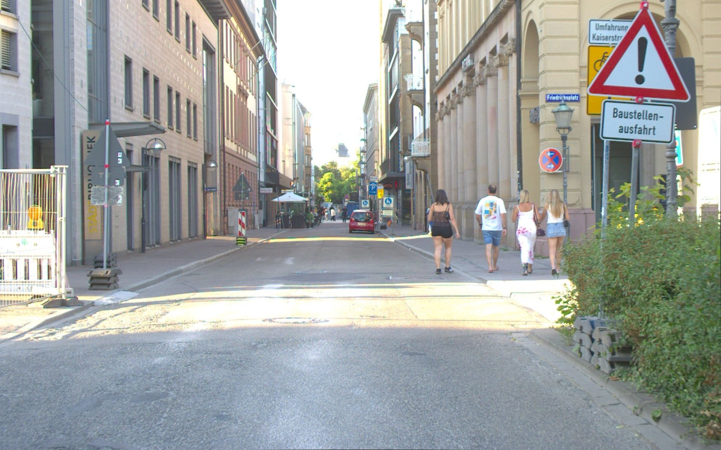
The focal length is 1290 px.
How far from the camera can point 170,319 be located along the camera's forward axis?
53.4 ft

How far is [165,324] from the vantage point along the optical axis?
1564 cm

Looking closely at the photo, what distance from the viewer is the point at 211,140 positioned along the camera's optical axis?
59.4 metres

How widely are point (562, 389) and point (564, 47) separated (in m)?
21.8

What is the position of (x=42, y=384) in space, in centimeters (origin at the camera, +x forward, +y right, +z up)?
(1094, -268, -139)

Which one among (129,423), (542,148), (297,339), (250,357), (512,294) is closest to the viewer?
(129,423)

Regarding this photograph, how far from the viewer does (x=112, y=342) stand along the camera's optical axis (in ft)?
45.5

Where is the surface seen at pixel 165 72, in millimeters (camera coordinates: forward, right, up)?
(44918, -6716, 5127)

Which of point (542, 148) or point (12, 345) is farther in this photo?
point (542, 148)

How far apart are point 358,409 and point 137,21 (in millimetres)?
31335

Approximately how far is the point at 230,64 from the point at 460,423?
203ft

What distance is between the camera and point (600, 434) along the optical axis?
8438 mm

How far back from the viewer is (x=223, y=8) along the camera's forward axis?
64865 mm

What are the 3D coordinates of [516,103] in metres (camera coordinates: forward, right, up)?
(39.10, 4.81, 3.53)

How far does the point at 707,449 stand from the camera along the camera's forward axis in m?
7.54

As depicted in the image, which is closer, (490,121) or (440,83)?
(490,121)

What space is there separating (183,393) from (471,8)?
44899 mm

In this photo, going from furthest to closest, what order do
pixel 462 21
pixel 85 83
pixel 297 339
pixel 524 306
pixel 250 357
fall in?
pixel 462 21
pixel 85 83
pixel 524 306
pixel 297 339
pixel 250 357

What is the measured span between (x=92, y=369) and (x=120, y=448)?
3967mm

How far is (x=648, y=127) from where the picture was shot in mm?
10379

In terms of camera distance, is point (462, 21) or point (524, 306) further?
point (462, 21)

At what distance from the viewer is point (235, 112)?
72.2 meters

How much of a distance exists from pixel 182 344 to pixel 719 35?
70.6 feet
